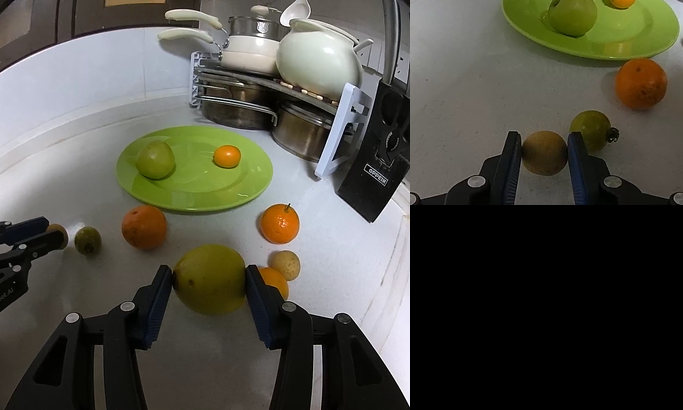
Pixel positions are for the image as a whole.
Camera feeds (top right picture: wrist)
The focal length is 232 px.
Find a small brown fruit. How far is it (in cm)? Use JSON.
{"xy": [545, 152], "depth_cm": 11.1}
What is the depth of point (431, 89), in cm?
19.2
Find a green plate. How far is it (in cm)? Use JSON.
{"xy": [656, 46], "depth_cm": 21.4}
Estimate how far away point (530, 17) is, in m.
0.249
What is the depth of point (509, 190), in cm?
8.0
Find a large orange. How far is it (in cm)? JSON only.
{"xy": [639, 82], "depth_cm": 15.9}
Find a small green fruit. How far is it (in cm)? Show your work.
Pixel: (589, 128)
Edges: (578, 113), (606, 144)
Apparent size = √((606 - 578)² + (144 - 113)²) = 42 px
Physical size ≈ 2.8 cm
Depth = focal length × physical size / apparent size = 232 × 2.8 / 42 = 15.5 cm
